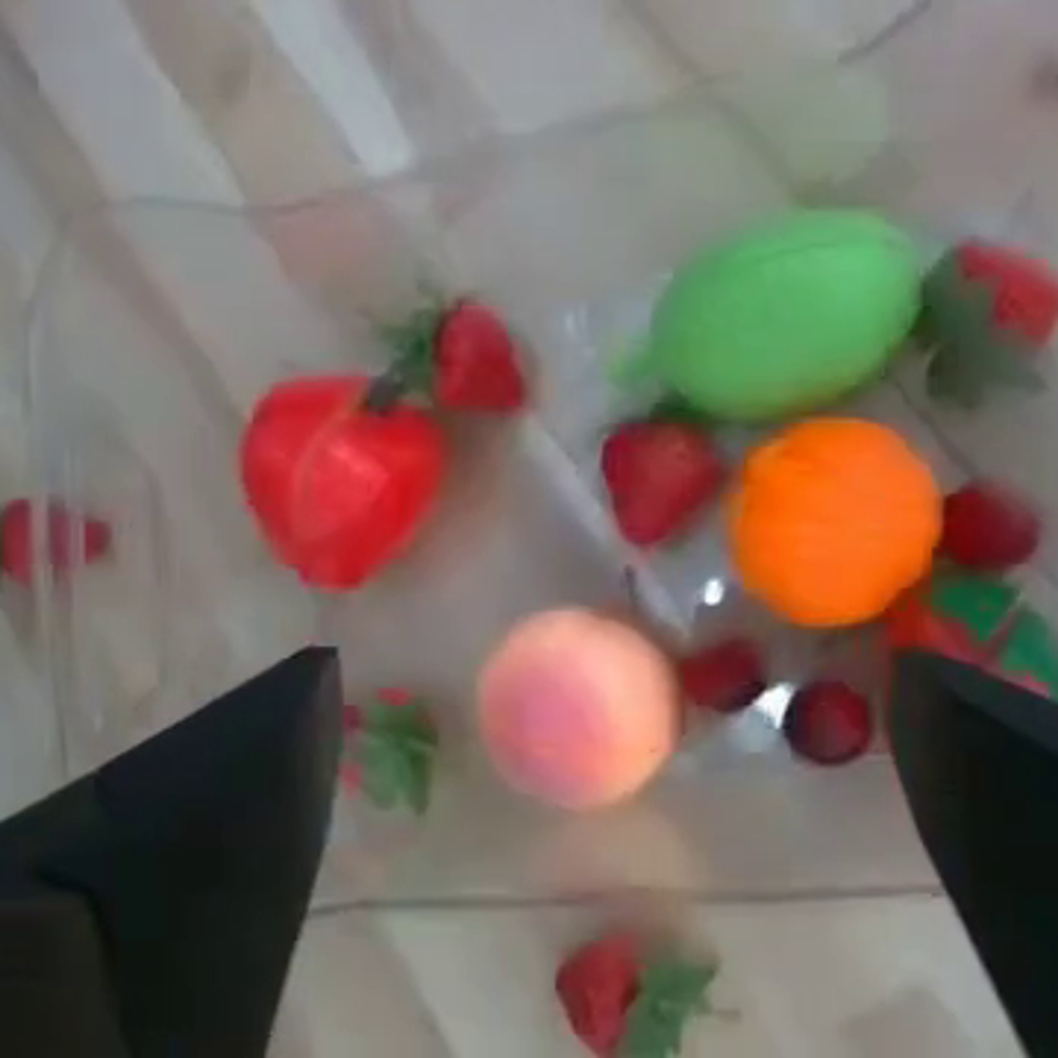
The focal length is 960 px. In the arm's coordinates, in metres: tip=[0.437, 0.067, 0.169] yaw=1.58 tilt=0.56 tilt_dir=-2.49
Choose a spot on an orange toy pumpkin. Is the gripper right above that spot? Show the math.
Orange toy pumpkin: at (839, 498)
Where the gripper would land: (808, 642)
Gap right in the picture ≈ 0.011 m
Gap up in the picture ≈ 0.036 m
Picture right, in the arm's axes = (cos(yaw), sin(yaw)) = (cos(1.58), sin(1.58)) = (-0.009, 1.000)
Picture up, in the arm's axes = (-sin(yaw), cos(yaw)) = (-1.000, -0.009)
Move = gap right × picture right + gap up × picture up = 0.011 × (-0.009, 1.000) + 0.036 × (-1.000, -0.009) = (-0.036, 0.011) m
New position = tip + move = (0.437, 0.067) + (-0.036, 0.011) = (0.401, 0.078) m
Distance to move = √((-0.036)² + 0.011²) = 0.038 m
Lined up (within 0.02 m)? 0.038 ≥ 0.02, so no
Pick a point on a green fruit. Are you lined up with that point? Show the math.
Green fruit: at (786, 310)
Where the gripper would land: (808, 642)
Gap right in the picture ≈ 0.001 m
Gap up in the picture ≈ 0.081 m
Picture right, in the arm's axes = (cos(yaw), sin(yaw)) = (cos(1.58), sin(1.58)) = (-0.009, 1.000)
Picture up, in the arm's axes = (-sin(yaw), cos(yaw)) = (-1.000, -0.009)
Move = gap right × picture right + gap up × picture up = 0.001 × (-0.009, 1.000) + 0.081 × (-1.000, -0.009) = (-0.081, 0.000) m
New position = tip + move = (0.437, 0.067) + (-0.081, 0.000) = (0.356, 0.067) m
Distance to move = √((-0.081)² + 0.000²) = 0.081 m
Lined up (within 0.02 m)? 0.081 ≥ 0.02, so no
